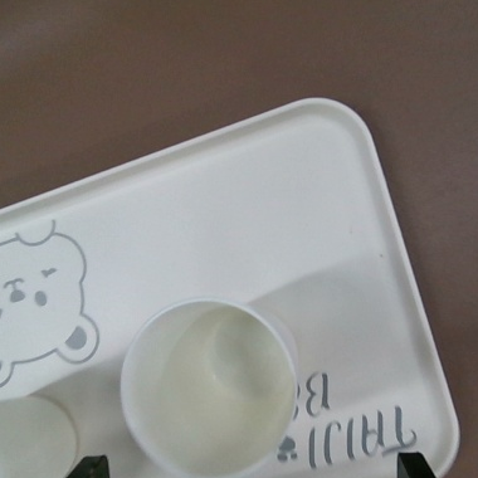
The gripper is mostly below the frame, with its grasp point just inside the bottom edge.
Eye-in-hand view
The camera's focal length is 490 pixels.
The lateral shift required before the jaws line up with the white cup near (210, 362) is 3.2 cm left.
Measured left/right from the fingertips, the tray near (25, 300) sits 15.1 cm left.
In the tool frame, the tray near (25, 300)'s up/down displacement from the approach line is 3.3 cm up.
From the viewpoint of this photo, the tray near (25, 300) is 30.5 cm away.
